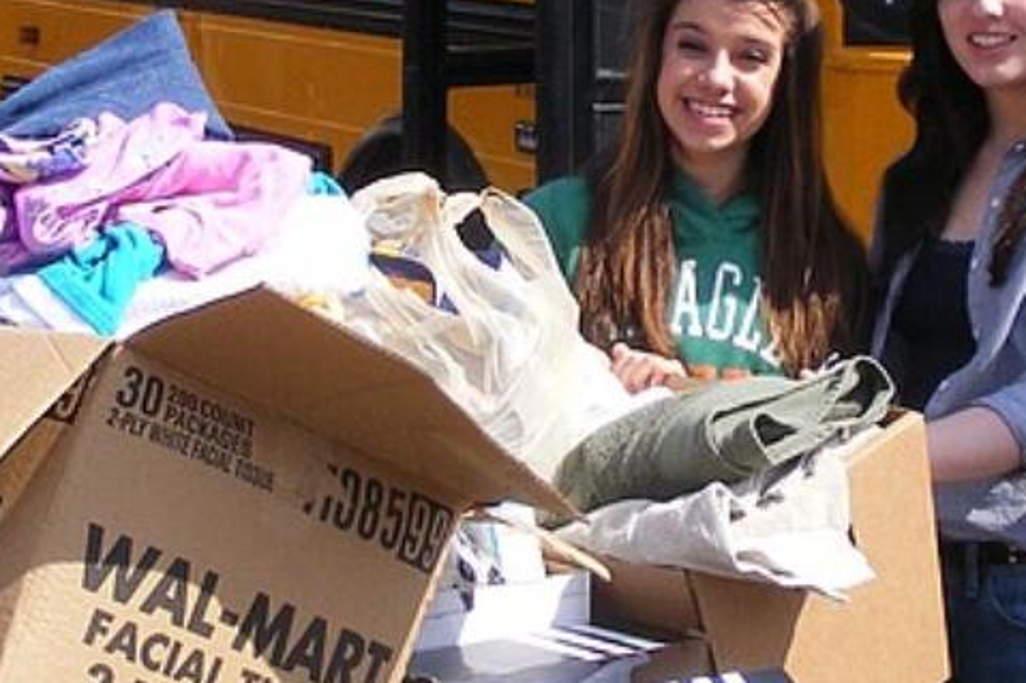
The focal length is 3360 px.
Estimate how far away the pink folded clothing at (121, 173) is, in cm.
306.1
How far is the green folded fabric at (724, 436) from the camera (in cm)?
334.2
